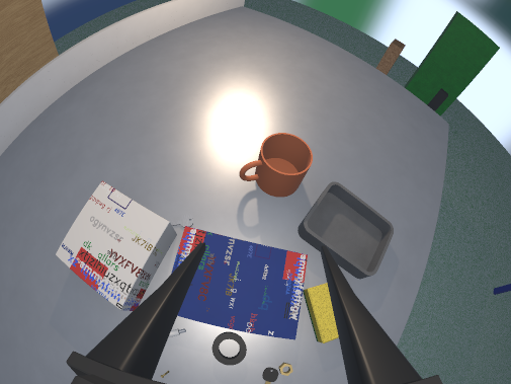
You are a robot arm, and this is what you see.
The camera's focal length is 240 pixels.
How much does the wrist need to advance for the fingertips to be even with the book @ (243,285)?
Approximately 0.157 m
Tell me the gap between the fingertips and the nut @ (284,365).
Approximately 0.284 m
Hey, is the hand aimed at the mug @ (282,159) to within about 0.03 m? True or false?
True
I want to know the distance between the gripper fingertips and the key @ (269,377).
Approximately 0.295 m
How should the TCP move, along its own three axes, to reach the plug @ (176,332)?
0.147 m left, 0.213 m down, 0.092 m forward
